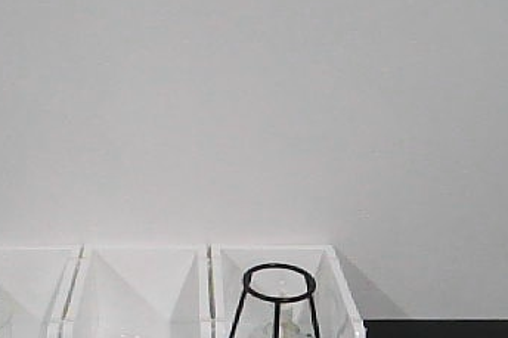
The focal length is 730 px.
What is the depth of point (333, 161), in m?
0.87
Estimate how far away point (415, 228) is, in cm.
90.6
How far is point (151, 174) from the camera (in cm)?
87.7
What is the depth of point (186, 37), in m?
0.81
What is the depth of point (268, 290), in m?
0.92
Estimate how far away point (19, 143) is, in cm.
85.7
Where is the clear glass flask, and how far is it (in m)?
(296, 337), 0.826 m
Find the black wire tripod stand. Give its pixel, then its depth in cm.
(275, 300), 92.3 cm
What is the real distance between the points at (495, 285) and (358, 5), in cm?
41.3
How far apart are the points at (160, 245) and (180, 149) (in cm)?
12.9
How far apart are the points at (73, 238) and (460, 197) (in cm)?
48.2
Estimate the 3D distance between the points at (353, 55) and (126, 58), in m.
0.26
